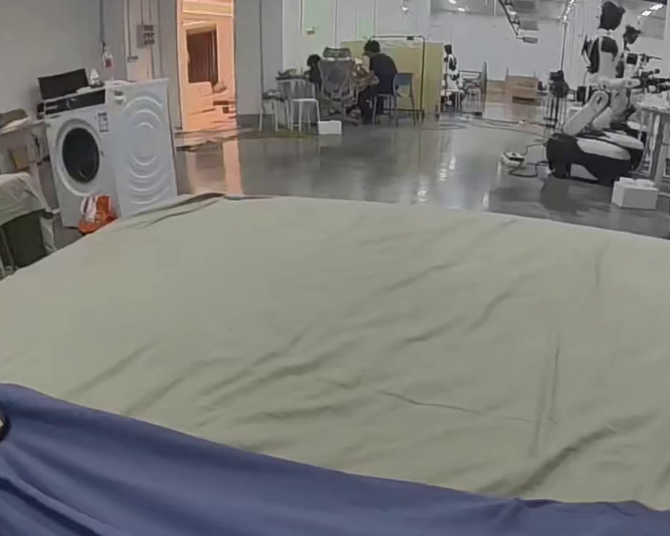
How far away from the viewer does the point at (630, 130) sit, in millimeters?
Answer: 4090
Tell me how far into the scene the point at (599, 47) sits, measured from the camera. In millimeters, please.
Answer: 3431
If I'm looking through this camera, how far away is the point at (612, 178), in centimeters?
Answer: 369.4
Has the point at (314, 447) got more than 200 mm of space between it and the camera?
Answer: yes
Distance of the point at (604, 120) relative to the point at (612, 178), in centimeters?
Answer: 63.4
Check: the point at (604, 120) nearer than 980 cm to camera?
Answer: yes
